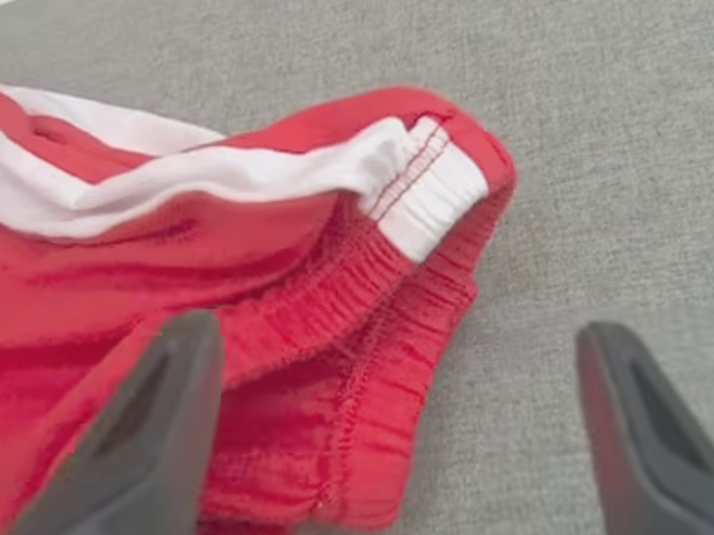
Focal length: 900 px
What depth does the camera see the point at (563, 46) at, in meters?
approx. 0.259 m
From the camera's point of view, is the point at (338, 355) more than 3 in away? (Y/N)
Y
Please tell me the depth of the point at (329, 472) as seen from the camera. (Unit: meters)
approx. 0.183 m
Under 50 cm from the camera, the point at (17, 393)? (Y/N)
Y
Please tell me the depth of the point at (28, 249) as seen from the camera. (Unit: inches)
approx. 10.0 in
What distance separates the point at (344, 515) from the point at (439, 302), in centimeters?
approx. 5.0 cm
